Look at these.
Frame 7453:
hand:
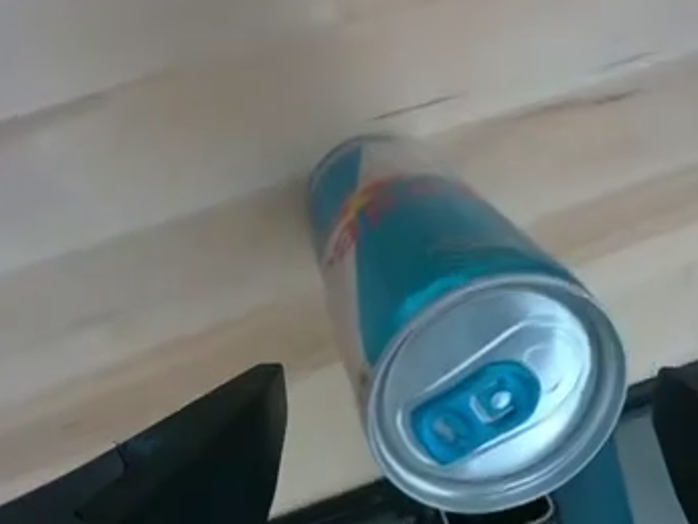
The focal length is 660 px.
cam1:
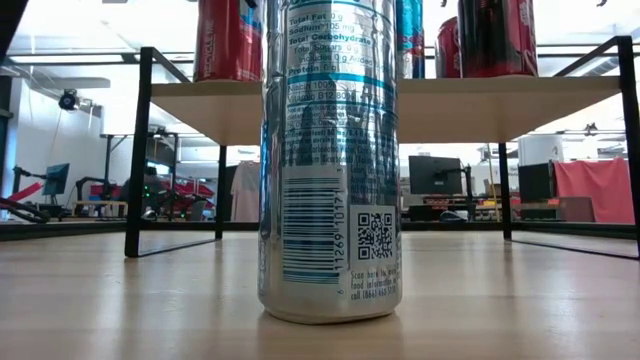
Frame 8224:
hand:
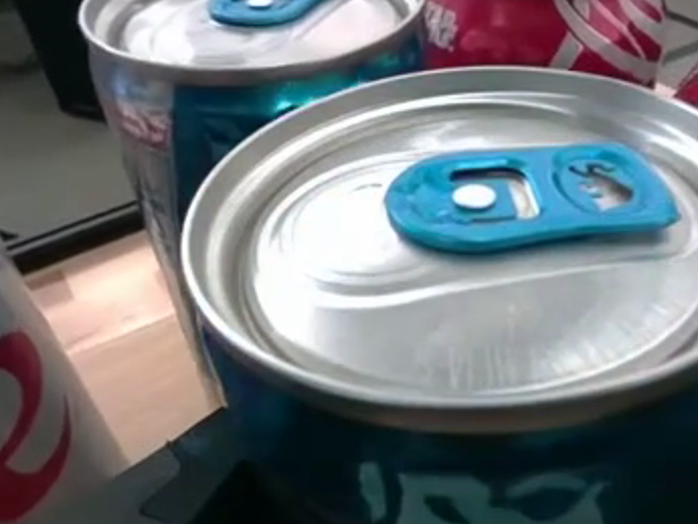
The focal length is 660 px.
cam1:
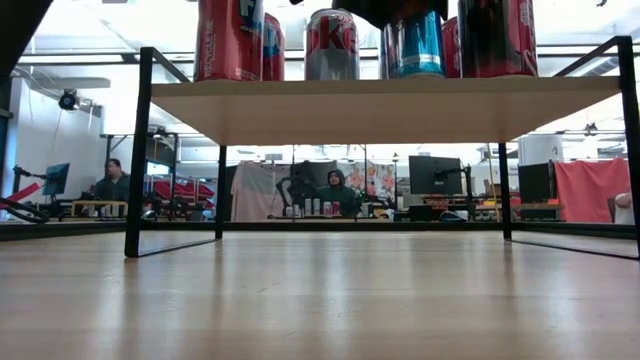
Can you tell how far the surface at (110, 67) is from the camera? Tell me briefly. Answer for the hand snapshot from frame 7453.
Approximately 21.8cm.
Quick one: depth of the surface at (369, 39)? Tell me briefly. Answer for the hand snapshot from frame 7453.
Maybe 22.4cm.
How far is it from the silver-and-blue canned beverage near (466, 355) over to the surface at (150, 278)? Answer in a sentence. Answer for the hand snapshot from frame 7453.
It comes to 15.7cm.
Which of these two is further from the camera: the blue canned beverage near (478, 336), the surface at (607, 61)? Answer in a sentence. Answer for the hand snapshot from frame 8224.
The surface at (607, 61), it's more distant.
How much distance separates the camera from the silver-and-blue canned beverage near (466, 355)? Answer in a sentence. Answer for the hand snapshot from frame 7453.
That's 11.7cm.
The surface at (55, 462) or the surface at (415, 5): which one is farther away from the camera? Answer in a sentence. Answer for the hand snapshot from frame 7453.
I'd go with the surface at (55, 462).
